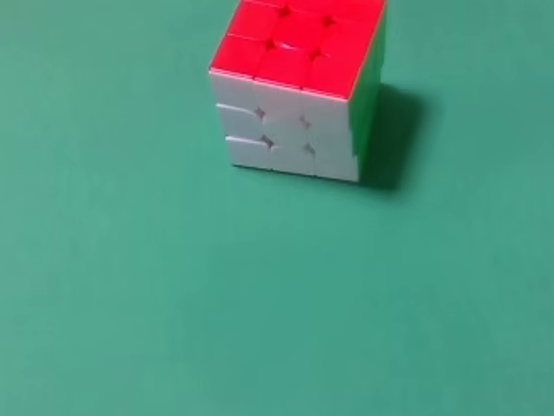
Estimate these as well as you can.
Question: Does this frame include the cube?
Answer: Yes

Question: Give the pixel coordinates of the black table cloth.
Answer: This photo doesn't show any black table cloth.

